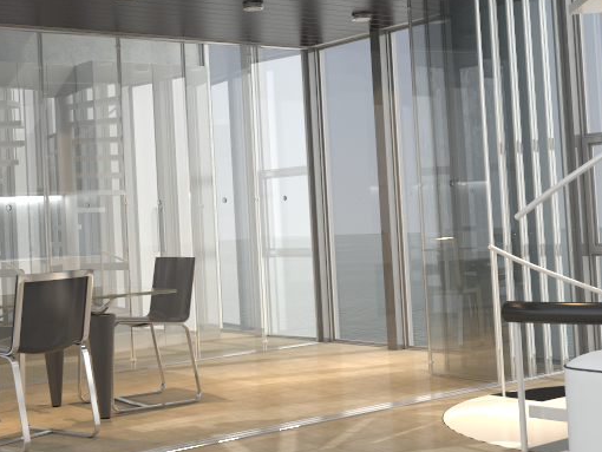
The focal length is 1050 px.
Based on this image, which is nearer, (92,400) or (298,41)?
(92,400)

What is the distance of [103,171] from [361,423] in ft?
10.9

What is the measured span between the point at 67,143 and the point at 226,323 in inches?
82.4

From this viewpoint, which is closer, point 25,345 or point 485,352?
point 25,345

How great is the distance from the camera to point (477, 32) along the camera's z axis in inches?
273

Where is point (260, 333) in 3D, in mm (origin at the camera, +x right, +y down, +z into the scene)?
(-357, 926, 9102)

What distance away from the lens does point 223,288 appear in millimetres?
8898

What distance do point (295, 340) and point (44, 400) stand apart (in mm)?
2946

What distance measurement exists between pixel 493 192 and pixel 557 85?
3.34ft

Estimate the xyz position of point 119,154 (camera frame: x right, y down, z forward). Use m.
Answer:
(-1.44, -0.57, 8.23)

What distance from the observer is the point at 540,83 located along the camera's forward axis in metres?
7.39

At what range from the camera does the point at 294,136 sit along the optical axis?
31.1ft

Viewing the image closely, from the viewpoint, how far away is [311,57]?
9586 millimetres

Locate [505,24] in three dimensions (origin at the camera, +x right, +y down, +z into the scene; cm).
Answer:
(137, -136, 715)

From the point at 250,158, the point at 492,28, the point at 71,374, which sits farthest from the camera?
the point at 250,158

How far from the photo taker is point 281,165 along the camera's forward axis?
934 cm

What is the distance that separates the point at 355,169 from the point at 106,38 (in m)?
2.53

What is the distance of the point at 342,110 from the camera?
9.42m

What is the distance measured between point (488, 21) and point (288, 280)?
3.25 meters

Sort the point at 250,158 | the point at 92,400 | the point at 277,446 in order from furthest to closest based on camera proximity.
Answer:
the point at 250,158, the point at 92,400, the point at 277,446

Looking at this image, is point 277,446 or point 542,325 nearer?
point 277,446

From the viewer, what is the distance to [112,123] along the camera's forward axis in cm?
820

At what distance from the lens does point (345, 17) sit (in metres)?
8.21
